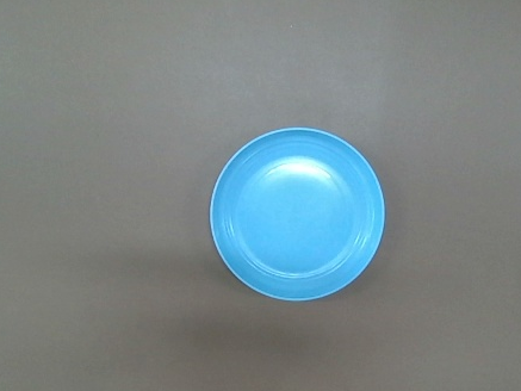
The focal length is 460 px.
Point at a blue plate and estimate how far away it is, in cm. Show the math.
Pixel: (297, 202)
Endpoints: (236, 275), (358, 153)
Size in pixels = √((358 − 236)² + (275 − 153)²) = 173 px
Actual size ≈ 19.5 cm
Depth = focal length × actual size / size in pixels = 460 × 19.5 / 173 = 51.8 cm
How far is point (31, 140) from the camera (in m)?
0.53
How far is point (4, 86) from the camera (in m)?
0.52
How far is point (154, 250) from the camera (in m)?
0.55
